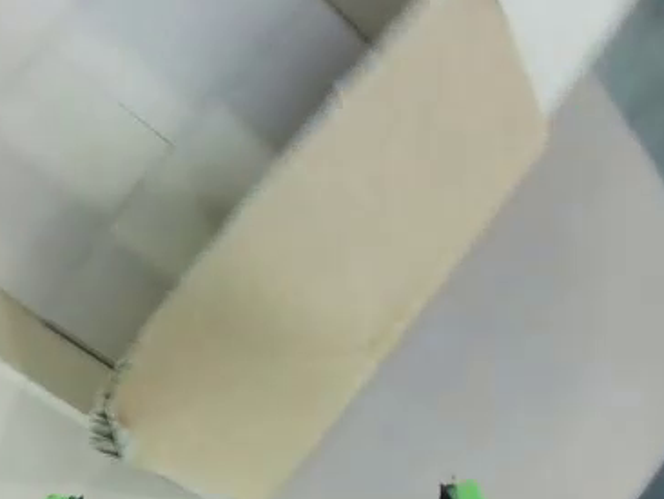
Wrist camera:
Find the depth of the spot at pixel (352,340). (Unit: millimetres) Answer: Looks like 292 mm.
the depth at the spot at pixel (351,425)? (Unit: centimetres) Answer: That's 42.9 cm.
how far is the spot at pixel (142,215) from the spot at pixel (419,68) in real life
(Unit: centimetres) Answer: Somewhere around 18.2 cm.
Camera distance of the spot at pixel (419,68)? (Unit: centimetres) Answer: Somewhere near 24.3 cm.
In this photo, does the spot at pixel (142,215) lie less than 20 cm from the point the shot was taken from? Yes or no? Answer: no
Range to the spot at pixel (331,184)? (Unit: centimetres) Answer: About 24.1 cm.
